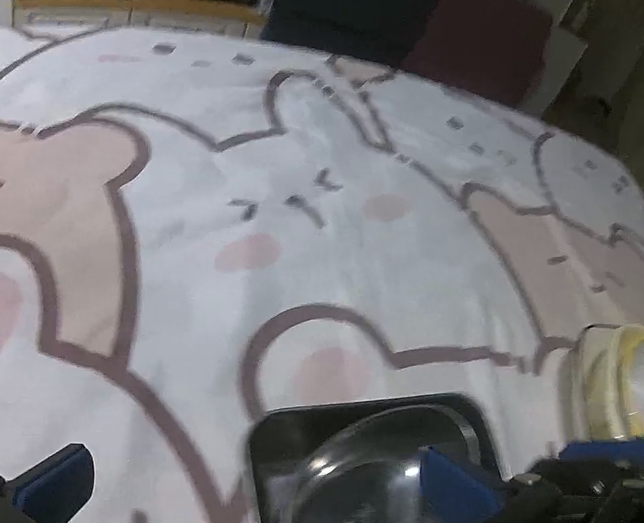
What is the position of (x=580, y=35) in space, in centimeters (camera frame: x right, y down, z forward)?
(135.1, -120.0, 213.2)

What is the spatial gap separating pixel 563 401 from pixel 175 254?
1.014 feet

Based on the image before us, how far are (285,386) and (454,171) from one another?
0.320 meters

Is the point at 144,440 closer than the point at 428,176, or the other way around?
the point at 144,440

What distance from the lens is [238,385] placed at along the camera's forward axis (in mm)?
269

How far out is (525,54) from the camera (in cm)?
198.5

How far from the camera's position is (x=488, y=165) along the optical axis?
21.29 inches

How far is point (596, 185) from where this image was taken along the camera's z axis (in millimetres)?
645

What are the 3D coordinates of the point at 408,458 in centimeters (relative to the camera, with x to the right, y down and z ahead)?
(4.5, 9.7, 23.5)

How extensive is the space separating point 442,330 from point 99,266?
0.238 m

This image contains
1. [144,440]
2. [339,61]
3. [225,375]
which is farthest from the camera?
[339,61]

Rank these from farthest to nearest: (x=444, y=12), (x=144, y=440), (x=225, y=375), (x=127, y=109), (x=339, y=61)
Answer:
(x=444, y=12) → (x=339, y=61) → (x=127, y=109) → (x=225, y=375) → (x=144, y=440)

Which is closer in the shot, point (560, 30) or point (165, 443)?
point (165, 443)

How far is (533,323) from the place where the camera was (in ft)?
1.292

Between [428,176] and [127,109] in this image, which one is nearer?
[127,109]

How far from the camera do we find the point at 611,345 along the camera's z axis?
31.2 centimetres

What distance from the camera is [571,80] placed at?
2.704 metres

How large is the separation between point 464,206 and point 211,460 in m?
0.340

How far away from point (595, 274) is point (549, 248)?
2.67 inches

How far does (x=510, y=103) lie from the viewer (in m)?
2.221

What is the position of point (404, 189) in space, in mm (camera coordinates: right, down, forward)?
(75, -66, 445)

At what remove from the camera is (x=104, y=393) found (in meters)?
0.238

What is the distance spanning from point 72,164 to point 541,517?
1.210 ft
